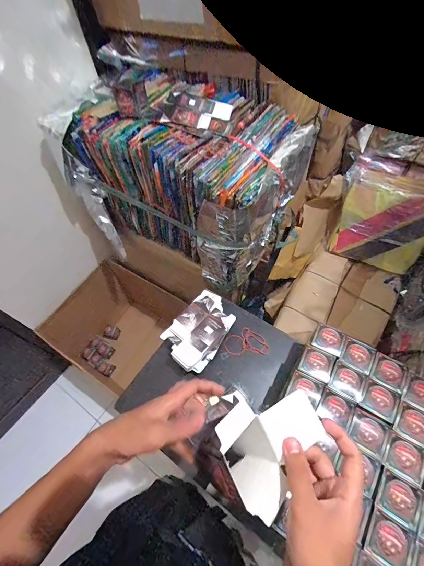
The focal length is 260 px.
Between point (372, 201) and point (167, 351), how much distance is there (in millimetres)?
987

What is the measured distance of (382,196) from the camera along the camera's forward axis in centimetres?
104.5

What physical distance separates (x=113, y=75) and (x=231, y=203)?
671 mm

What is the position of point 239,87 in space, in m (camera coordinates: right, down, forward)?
(0.080, -0.556, 0.751)

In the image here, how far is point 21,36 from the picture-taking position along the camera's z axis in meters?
0.707

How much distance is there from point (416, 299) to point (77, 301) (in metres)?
1.486

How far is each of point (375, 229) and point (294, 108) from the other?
67.3 cm

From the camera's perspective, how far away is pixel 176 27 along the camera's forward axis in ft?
2.323

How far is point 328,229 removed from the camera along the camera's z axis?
132.2cm

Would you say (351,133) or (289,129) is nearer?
(289,129)

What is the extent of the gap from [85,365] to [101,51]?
1.296 m

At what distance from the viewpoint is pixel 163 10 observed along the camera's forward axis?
0.682 metres

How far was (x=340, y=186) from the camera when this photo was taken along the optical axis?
1131 mm

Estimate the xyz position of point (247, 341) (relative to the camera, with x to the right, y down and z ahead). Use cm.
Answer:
(9.4, 15.5, 69.9)

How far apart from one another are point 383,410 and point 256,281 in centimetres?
101.9

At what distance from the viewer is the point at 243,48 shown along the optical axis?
700mm

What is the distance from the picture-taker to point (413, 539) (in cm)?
38.5

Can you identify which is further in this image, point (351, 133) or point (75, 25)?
point (351, 133)

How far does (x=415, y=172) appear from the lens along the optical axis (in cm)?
111.2

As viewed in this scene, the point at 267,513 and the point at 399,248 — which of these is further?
the point at 399,248

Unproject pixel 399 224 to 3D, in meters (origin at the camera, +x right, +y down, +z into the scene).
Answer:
(0.775, -0.242, 1.091)

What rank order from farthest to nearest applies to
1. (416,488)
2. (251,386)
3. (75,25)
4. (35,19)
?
(75,25) > (35,19) > (251,386) > (416,488)

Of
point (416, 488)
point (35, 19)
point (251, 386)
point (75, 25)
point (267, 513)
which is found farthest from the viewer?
point (75, 25)
